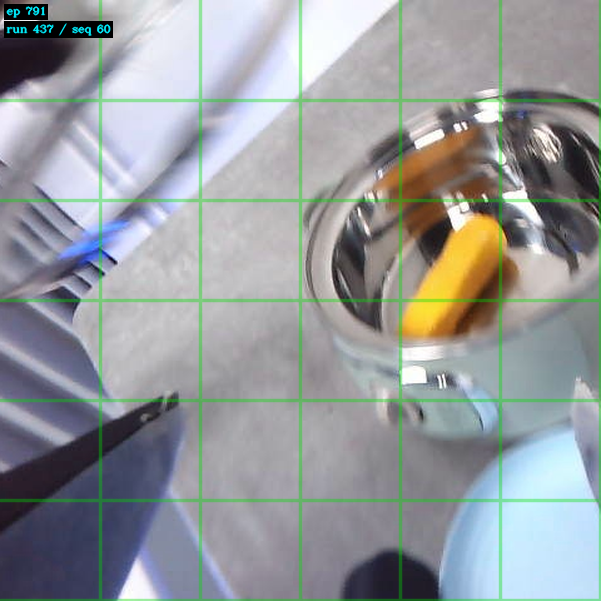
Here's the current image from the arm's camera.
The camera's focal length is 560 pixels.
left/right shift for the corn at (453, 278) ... Right: 5.3 cm
